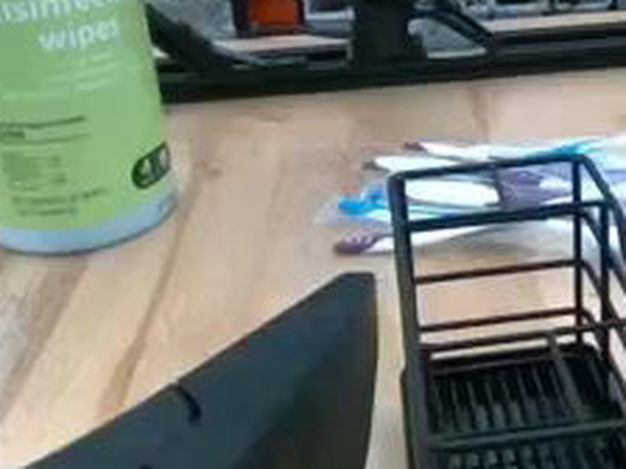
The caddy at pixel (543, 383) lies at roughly 36.9 cm from the camera.
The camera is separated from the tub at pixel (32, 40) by 48.5 cm.
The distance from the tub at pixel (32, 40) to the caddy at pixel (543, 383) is 30.9 cm.
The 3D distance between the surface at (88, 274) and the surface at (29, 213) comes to 4.9 cm.
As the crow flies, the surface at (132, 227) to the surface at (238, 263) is 7.6 cm.
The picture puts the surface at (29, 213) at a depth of 53.2 cm.
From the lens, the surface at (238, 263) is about 50.7 cm away.
